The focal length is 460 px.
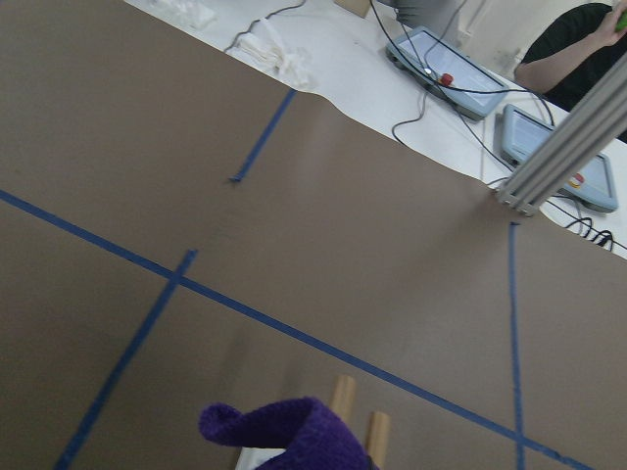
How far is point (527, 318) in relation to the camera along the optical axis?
1.891ft

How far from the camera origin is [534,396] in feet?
1.664

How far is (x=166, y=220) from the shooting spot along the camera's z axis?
50.2 centimetres

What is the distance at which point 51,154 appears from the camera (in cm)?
50.9

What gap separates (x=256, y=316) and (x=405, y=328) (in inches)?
6.67

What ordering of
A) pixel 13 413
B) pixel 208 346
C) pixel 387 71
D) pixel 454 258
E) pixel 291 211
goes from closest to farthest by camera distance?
pixel 13 413, pixel 208 346, pixel 291 211, pixel 454 258, pixel 387 71

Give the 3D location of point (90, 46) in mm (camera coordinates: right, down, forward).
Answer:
(-314, -269, 640)

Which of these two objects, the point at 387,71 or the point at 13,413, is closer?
the point at 13,413

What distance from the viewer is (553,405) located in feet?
1.662

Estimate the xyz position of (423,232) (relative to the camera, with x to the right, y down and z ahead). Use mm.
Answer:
(148, -7, 616)

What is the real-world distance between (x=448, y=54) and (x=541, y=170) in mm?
625

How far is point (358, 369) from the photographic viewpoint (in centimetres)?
46.3

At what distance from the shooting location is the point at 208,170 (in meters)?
0.565

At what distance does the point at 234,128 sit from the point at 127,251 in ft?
0.801

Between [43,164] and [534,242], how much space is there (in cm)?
65.2

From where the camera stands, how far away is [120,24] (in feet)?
2.264

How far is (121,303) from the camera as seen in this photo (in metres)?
0.431

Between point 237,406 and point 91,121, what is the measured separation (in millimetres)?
387

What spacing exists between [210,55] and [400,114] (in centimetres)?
43.2

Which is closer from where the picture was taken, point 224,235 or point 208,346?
point 208,346

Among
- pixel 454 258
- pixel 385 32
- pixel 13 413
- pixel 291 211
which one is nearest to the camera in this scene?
pixel 13 413

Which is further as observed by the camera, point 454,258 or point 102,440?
point 454,258

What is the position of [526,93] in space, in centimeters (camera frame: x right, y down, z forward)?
(56.1, -38.1, 120.0)
